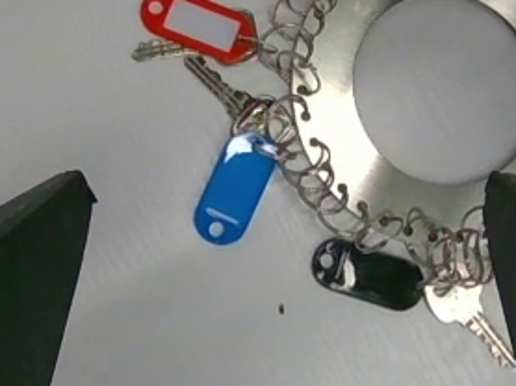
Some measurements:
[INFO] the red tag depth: 30.6 centimeters
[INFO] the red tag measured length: 5.1 centimeters
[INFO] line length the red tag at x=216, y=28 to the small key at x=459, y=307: 15.6 centimeters
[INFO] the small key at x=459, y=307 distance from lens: 30.7 centimeters
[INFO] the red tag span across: 2.2 centimeters
